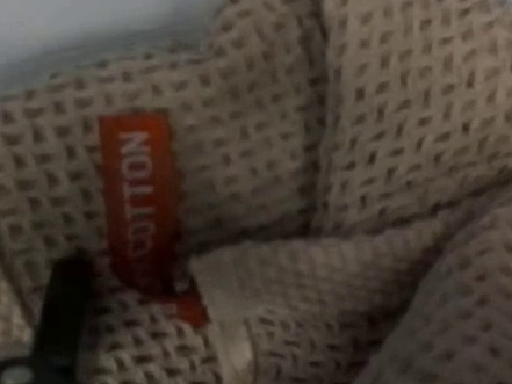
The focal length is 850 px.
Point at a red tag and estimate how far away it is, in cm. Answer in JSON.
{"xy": [137, 162], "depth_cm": 14.4}
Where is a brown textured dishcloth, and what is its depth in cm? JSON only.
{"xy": [426, 145], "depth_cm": 14.4}
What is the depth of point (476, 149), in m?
0.14
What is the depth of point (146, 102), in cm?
14.5
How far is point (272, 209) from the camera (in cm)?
15.2
